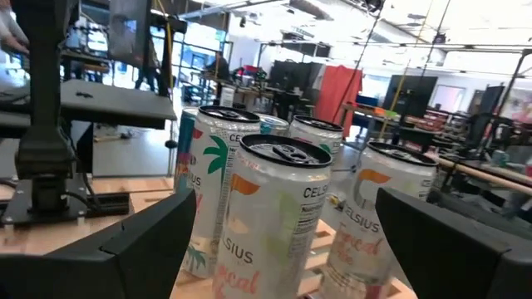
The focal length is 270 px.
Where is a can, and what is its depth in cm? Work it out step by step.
Location: (311, 129)
Opposite edges: (293, 120), (340, 144)
Span in the image = sqrt((340 - 293)**2 + (144 - 120)**2) = 53 px
Physical span ~ 5.5 cm
Distance = focal length * physical span / span in the image = 270 * 5.5 / 53 = 28.0 cm
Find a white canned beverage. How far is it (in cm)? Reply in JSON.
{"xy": [281, 174], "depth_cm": 13.5}
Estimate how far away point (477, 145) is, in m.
2.41
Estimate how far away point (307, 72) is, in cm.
474.3
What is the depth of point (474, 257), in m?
0.06
